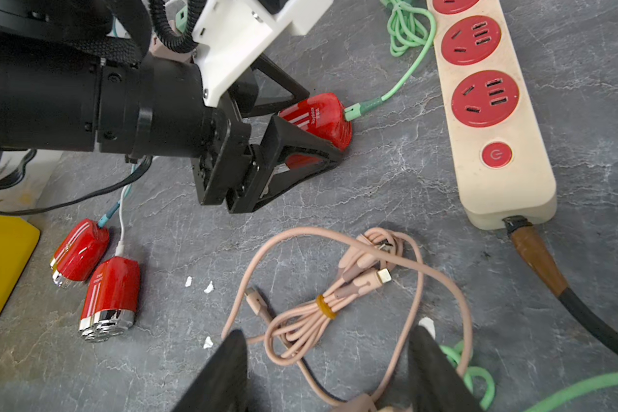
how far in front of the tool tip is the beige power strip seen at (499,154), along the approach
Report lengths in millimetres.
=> The beige power strip seen at (499,154) is 104 millimetres ahead.
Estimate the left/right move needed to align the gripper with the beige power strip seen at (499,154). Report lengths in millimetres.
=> 97 millimetres to the right or so.
